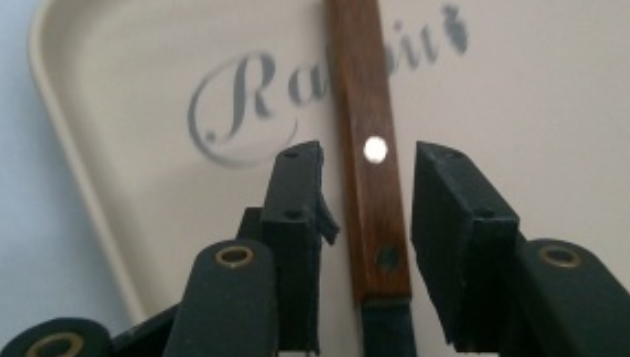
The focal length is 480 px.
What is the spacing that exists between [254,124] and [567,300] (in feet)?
0.293

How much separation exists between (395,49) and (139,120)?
0.265ft

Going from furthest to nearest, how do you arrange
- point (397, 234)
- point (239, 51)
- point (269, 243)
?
point (239, 51) > point (397, 234) > point (269, 243)

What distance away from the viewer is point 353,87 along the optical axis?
133 millimetres

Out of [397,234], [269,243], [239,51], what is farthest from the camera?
[239,51]

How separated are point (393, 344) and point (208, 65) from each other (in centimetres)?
8.8

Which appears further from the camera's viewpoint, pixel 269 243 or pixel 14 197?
pixel 14 197

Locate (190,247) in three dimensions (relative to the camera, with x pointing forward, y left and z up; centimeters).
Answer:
(11.4, 3.0, -1.7)

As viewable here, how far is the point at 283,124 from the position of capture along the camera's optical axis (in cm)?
13.2

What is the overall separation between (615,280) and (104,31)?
0.129 meters

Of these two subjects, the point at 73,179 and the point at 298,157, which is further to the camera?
the point at 73,179

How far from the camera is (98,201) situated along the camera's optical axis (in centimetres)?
10.6

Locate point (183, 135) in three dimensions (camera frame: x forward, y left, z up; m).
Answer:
(0.124, 0.034, 0.011)

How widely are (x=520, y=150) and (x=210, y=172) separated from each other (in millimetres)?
95

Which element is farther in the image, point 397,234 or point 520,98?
point 520,98

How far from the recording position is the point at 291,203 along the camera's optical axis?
0.078 m

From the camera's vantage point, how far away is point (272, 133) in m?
0.130

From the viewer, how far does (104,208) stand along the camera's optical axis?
110mm

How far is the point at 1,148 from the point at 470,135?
12.7 cm

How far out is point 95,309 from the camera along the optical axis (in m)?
0.105

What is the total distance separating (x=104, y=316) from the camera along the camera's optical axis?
10.5 centimetres

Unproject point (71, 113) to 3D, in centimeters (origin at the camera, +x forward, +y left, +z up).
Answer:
(11.6, 5.9, 1.6)

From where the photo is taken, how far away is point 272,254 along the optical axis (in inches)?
2.85
